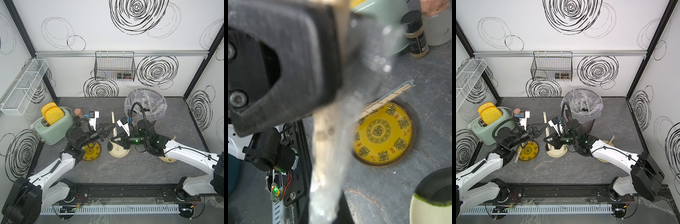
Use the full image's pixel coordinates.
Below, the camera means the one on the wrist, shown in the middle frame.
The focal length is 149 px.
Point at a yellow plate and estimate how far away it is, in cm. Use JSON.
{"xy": [383, 140], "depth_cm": 31.8}
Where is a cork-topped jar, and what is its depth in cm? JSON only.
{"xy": [437, 16], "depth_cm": 32.2}
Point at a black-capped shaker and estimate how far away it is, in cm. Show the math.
Position in the image: (416, 33)
Edges: (409, 11), (419, 57)
Size in the image = √((419 - 409)² + (57 - 11)²) = 47 px
Real size ≈ 10.8 cm
Depth = focal length × real size / size in the image = 149 × 10.8 / 47 = 34.2 cm
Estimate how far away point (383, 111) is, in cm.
35.5
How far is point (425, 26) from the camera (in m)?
0.345
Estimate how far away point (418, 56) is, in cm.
37.6
